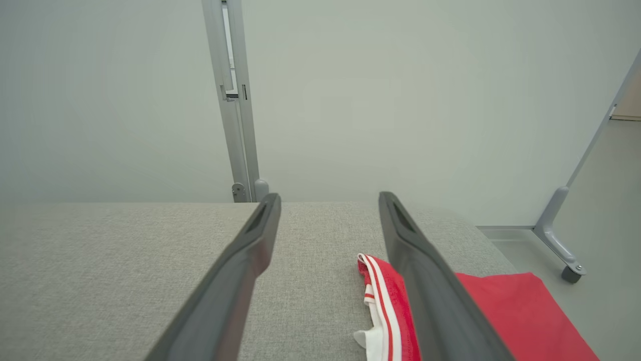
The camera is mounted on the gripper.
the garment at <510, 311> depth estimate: 222 millimeters
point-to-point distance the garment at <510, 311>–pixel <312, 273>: 194 millimeters
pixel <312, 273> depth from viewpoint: 280 millimeters
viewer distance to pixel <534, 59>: 580 millimeters
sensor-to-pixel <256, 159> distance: 684 millimeters
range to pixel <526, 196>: 777 millimeters
